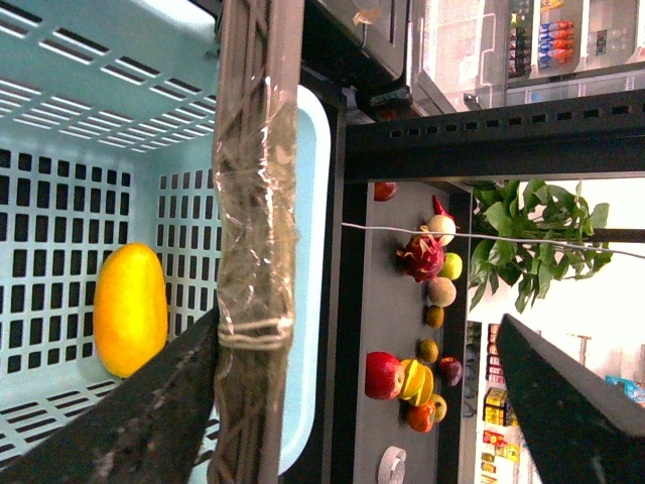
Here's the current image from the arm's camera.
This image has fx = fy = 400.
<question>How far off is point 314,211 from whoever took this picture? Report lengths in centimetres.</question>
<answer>31.3 centimetres</answer>
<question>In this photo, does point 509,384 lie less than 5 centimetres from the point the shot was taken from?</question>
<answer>no</answer>
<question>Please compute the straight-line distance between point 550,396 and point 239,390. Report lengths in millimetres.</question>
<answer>64 millimetres</answer>
